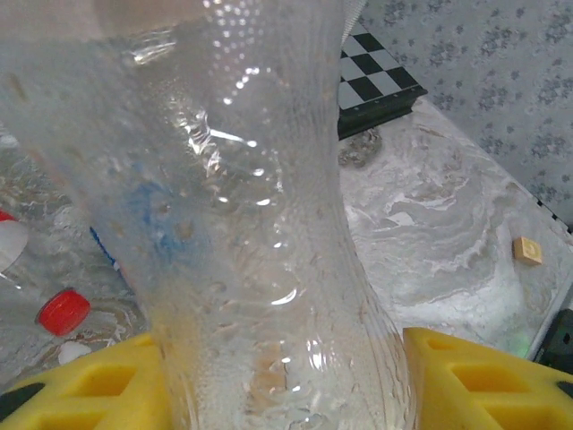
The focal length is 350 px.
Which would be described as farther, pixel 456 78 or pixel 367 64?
pixel 456 78

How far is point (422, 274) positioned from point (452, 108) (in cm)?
38.1

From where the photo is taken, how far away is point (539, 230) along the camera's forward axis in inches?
19.65

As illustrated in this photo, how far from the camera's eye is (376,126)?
506mm

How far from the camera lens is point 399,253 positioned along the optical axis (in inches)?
16.02

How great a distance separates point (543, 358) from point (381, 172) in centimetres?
28.0

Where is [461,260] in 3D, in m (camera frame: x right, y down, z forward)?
(0.210, 0.055, 0.430)

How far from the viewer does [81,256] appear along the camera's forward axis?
305 mm

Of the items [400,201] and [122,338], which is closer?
[122,338]

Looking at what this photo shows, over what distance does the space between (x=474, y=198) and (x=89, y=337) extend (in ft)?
1.60

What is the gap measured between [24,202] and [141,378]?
0.33 meters

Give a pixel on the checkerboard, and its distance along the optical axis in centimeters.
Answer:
(376, 75), 49.7 centimeters

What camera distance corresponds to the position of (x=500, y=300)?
0.42 m

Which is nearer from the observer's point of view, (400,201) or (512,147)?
(400,201)

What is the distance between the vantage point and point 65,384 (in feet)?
0.21

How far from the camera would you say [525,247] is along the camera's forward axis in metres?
0.45

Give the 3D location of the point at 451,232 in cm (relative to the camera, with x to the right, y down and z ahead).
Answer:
(20.5, 2.2, 44.7)

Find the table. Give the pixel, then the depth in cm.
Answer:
(448,198), 47.7 cm

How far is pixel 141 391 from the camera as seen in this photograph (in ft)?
0.20
